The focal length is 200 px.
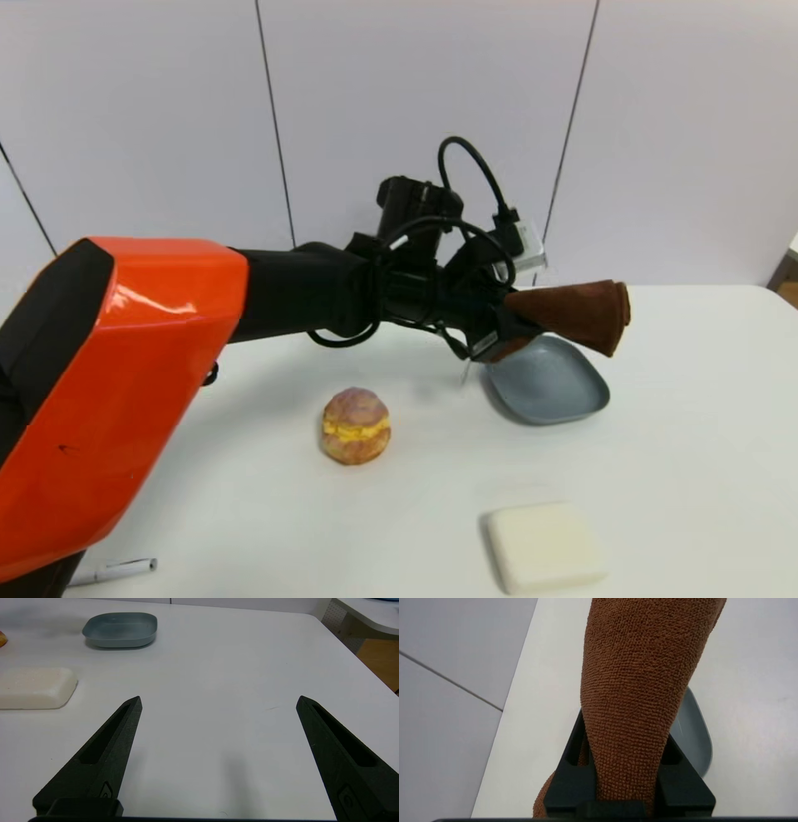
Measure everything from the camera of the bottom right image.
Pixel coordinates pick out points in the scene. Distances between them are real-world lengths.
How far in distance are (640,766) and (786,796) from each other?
0.18 meters

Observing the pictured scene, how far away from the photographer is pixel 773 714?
0.639 feet

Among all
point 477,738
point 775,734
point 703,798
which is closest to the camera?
point 703,798

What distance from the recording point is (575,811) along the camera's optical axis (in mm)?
64

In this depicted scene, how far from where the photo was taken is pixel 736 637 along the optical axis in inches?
9.58

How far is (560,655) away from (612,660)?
29.3 centimetres

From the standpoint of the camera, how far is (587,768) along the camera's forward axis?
77 millimetres

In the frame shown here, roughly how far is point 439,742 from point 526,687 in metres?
0.14

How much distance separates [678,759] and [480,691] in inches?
12.16

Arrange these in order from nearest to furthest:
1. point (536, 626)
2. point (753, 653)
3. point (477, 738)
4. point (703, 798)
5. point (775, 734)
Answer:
point (703, 798) < point (775, 734) < point (753, 653) < point (477, 738) < point (536, 626)

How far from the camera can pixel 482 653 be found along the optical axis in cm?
31.1

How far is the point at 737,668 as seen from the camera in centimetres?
22.6

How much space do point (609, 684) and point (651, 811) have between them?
4.9 cm

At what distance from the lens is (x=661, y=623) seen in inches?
2.62

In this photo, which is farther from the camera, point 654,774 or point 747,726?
point 747,726

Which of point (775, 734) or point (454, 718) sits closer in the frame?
point (775, 734)

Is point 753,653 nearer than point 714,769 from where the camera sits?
No

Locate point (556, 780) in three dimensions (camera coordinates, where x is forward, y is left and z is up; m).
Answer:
(0.074, 0.015, -0.026)

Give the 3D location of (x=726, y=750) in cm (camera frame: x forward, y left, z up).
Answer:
(19.6, -12.7, -3.9)

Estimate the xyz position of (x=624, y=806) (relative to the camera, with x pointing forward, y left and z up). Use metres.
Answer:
(0.061, -0.008, -0.029)

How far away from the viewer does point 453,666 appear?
26.9 centimetres

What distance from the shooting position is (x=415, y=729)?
0.23 metres

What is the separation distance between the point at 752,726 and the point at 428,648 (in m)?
0.38
